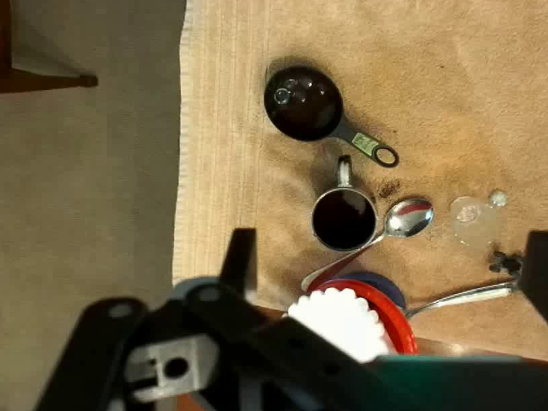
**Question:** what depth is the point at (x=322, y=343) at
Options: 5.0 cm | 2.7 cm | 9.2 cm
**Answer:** 9.2 cm

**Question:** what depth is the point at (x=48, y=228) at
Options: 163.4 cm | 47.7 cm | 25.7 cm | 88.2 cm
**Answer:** 163.4 cm

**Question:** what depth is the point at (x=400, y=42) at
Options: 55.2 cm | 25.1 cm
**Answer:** 55.2 cm

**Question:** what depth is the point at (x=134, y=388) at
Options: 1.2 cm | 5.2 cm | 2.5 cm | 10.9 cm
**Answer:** 10.9 cm

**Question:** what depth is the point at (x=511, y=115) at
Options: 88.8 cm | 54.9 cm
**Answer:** 54.9 cm

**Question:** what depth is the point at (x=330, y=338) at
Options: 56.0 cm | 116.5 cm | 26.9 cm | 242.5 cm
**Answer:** 56.0 cm

